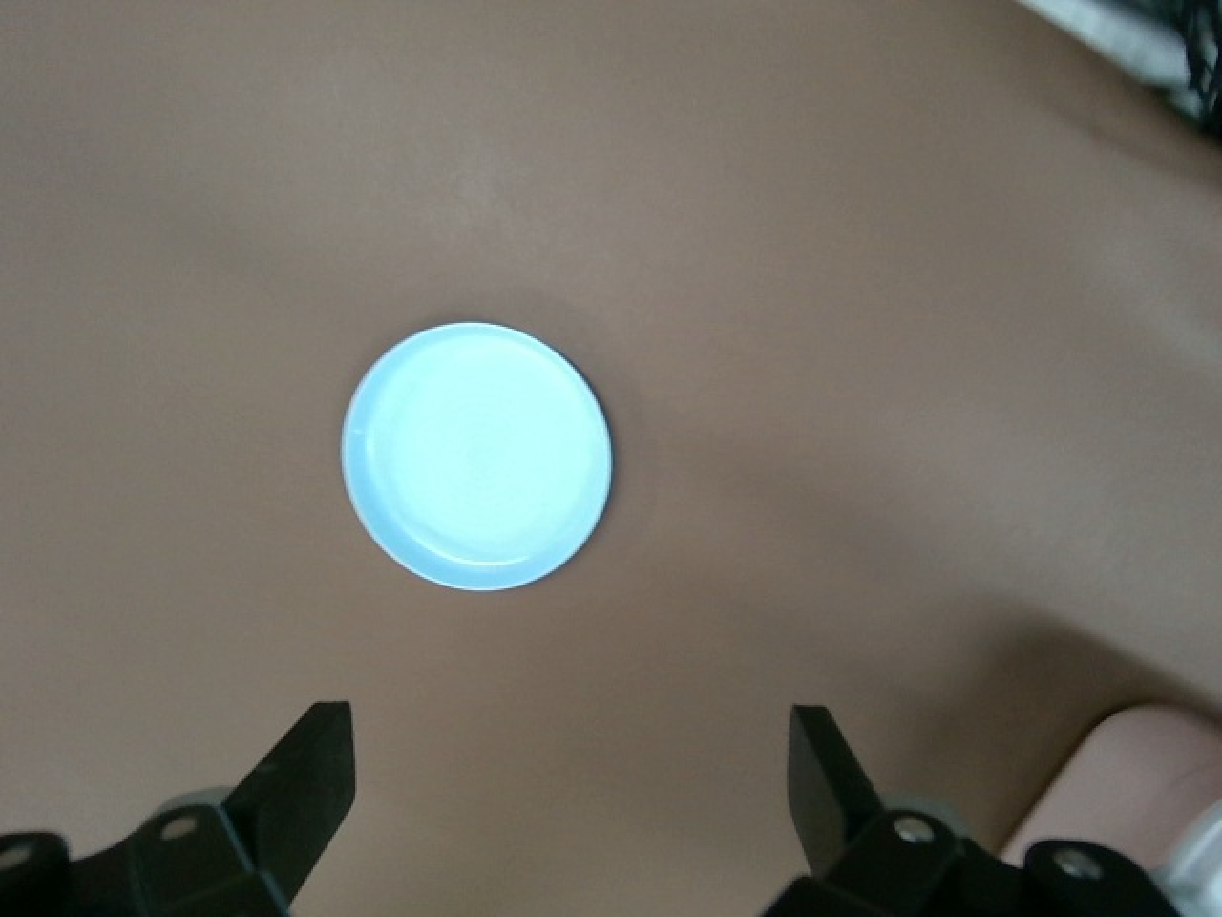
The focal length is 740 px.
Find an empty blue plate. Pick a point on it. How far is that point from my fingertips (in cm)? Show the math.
Where the fingertips would meet: pixel (570, 746), depth: about 16.4 cm
Empty blue plate: pixel (476, 455), depth: about 51.7 cm
Forward = object depth - fingertip depth = 51.7 - 16.4 = 35.3 cm
Right of the fingertips: about -8.8 cm
Down from the fingertips: about -7.0 cm
Distance = sqrt(forward^2 + right^2 + down^2) = sqrt(35.3^2 + (-8.8)^2 + (-7.0)^2) = 37.0 cm
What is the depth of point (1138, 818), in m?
0.430
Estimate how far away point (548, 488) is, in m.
0.516
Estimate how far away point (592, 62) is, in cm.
47.4
